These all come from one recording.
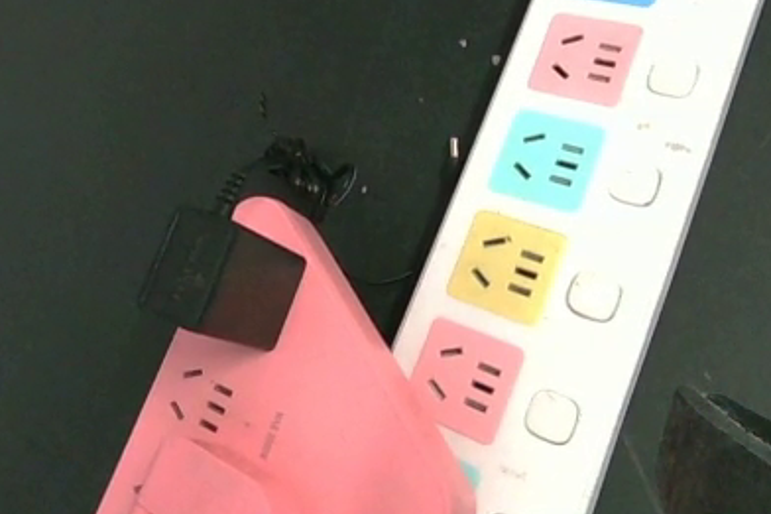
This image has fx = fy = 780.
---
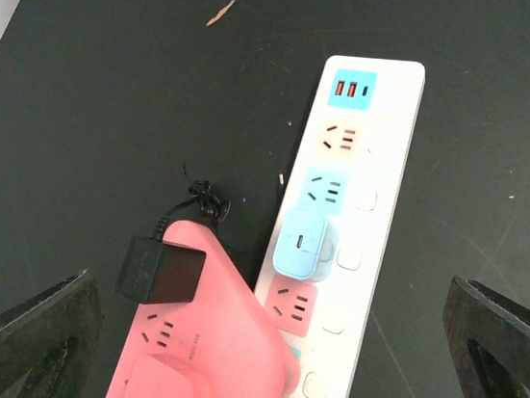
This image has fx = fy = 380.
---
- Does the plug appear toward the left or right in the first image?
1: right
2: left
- 2
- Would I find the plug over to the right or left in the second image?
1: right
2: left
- 2
